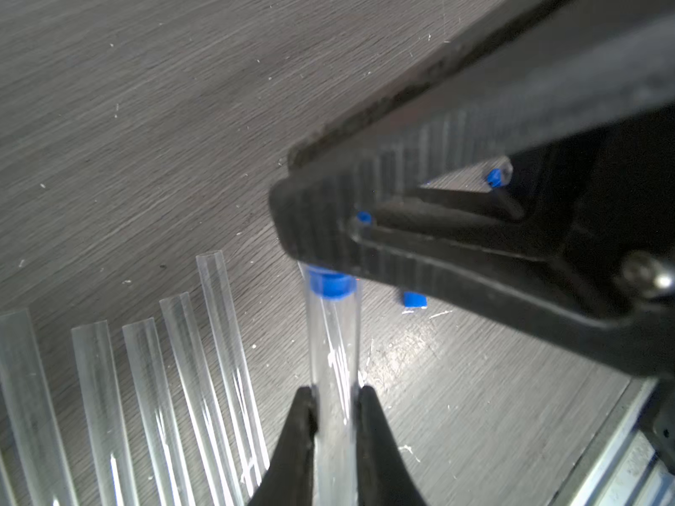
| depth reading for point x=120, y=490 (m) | 0.153 |
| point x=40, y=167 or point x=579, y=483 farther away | point x=579, y=483 |
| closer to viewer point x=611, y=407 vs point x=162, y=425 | point x=162, y=425 |
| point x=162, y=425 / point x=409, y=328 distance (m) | 0.167 |
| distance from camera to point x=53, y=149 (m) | 0.160 |
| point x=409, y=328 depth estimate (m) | 0.211 |
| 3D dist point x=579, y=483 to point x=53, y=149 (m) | 0.439 |
